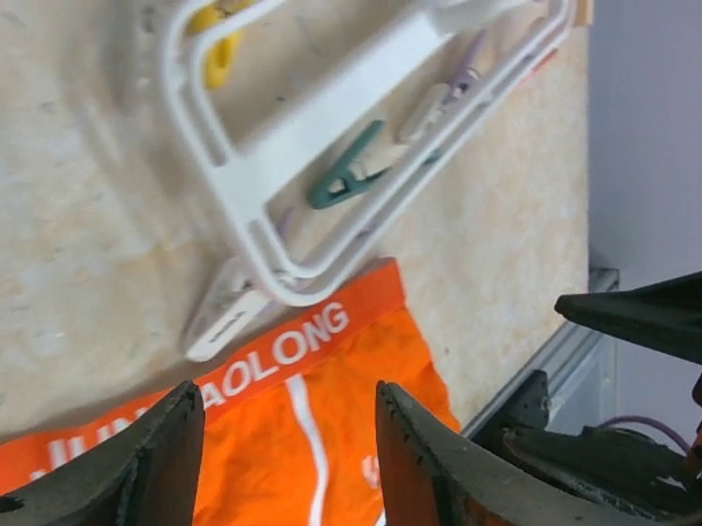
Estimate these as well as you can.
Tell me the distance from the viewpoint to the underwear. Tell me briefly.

35.2 centimetres, roughly.

